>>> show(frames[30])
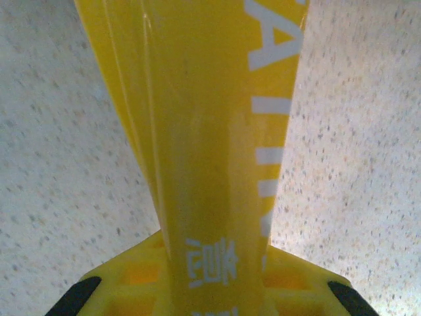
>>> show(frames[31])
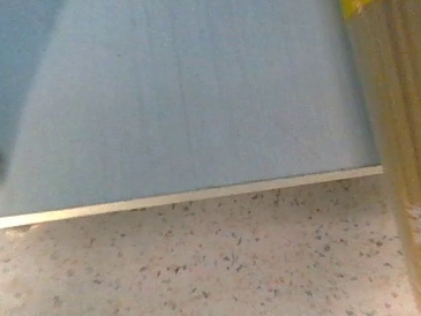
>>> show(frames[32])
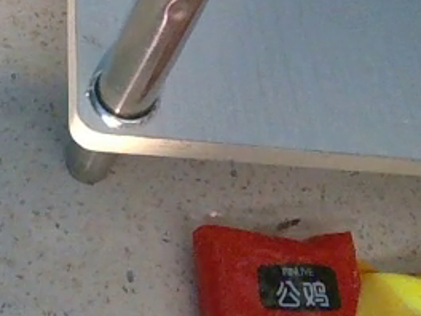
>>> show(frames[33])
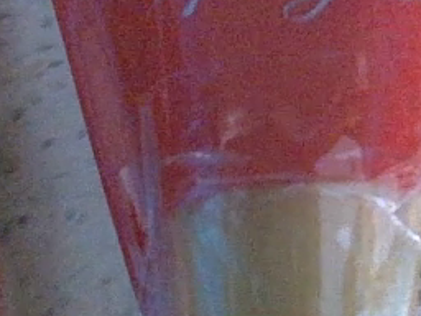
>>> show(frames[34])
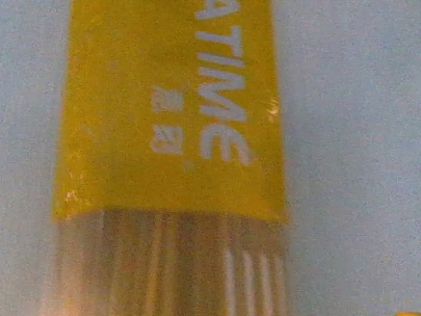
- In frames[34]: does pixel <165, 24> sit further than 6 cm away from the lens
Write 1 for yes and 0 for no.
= 1
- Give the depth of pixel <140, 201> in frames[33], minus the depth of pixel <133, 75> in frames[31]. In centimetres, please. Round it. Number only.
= -12
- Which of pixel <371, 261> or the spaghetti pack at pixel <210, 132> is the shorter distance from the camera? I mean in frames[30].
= spaghetti pack at pixel <210, 132>
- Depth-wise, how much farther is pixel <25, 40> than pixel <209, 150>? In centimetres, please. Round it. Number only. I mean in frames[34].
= 5
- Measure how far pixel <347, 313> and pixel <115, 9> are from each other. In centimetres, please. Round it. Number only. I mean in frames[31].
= 18
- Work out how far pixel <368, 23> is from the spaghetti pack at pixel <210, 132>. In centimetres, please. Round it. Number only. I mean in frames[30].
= 23
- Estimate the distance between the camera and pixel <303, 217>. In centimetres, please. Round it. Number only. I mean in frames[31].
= 24
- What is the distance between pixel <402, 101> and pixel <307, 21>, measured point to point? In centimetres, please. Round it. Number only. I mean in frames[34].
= 5
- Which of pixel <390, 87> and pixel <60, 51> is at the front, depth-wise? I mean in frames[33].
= pixel <390, 87>
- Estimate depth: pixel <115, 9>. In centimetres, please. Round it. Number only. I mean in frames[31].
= 19
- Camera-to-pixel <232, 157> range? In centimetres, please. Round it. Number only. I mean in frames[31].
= 18
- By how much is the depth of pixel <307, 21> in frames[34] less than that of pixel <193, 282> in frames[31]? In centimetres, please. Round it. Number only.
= 4
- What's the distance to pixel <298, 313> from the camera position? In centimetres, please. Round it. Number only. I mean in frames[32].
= 29
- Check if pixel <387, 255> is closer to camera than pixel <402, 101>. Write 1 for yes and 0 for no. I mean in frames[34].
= 1
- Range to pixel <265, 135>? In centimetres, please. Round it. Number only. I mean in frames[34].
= 13
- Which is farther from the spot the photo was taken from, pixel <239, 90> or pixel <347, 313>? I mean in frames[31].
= pixel <347, 313>
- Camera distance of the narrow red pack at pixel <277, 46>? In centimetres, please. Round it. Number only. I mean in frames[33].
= 6
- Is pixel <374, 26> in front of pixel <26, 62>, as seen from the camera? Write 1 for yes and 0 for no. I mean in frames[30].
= 0
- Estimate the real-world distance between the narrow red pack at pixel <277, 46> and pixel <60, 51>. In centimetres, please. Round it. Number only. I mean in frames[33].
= 9
